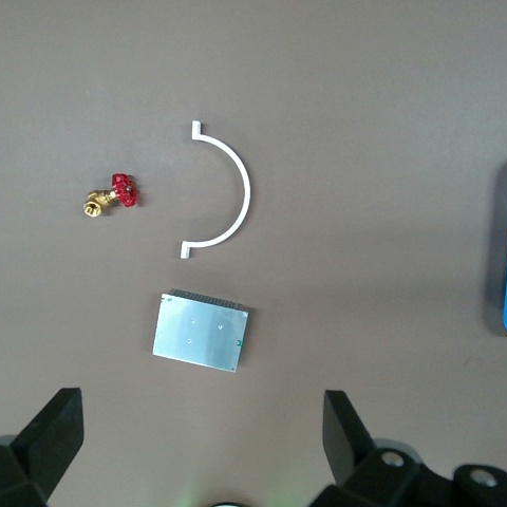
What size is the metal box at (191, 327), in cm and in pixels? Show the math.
Real size ≈ 13.1 cm
Edges: (157, 320), (243, 339)
Size in pixels = √((243 - 157)² + (339 - 320)²) = 88 px
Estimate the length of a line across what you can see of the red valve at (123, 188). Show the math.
Real size ≈ 4.9 cm
Edges: (117, 174), (132, 205)
Size in pixels = √((132 - 117)² + (205 - 174)²) = 34 px
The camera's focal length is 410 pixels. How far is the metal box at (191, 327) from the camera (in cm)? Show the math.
Distance = focal length · real size / size in pixels = 410 · 13.1 / 88 = 61.0 cm
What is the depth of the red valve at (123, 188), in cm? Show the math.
Distance = focal length · real size / size in pixels = 410 · 4.9 / 34 = 59.1 cm
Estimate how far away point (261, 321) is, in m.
0.637
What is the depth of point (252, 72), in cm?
57.5
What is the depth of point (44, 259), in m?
0.647
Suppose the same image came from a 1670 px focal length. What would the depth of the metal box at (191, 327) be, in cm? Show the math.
Distance = focal length · real size / size in pixels = 1670 · 13.1 / 88 = 248.6 cm
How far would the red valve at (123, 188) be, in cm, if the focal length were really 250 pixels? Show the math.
Distance = focal length · real size / size in pixels = 250 · 4.9 / 34 = 36.0 cm
